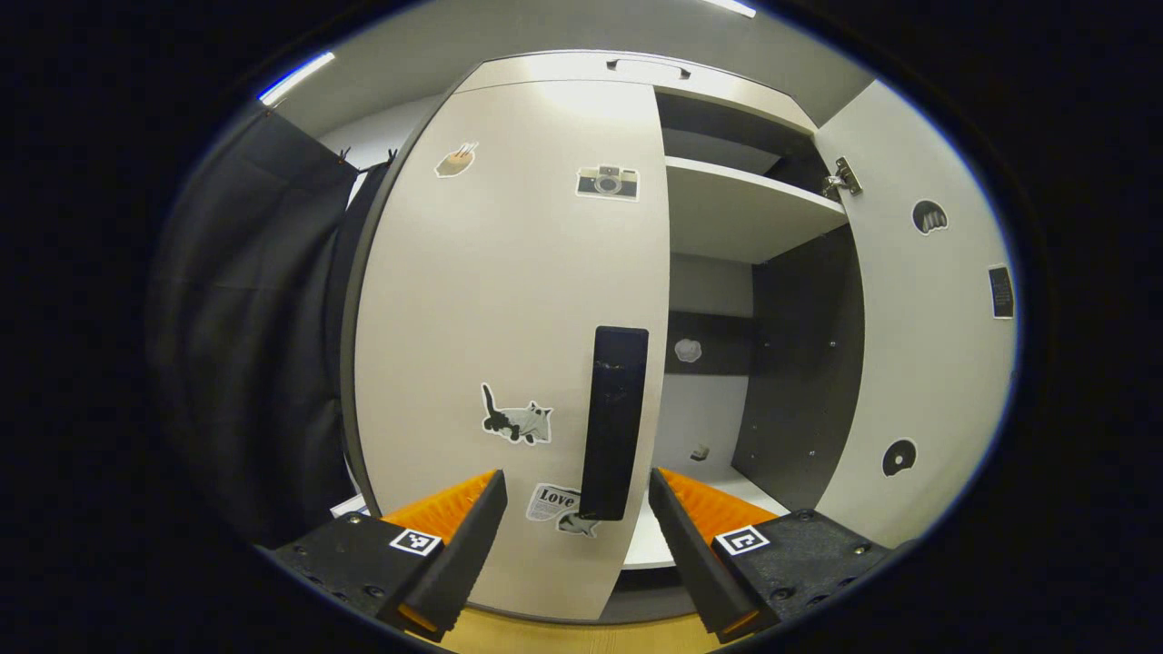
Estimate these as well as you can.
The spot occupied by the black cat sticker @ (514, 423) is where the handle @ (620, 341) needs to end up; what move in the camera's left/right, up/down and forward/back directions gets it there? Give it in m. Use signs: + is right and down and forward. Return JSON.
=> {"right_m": -0.068, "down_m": 0.068, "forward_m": 0.035}
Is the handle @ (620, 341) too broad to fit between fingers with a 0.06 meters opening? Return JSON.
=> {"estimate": false}
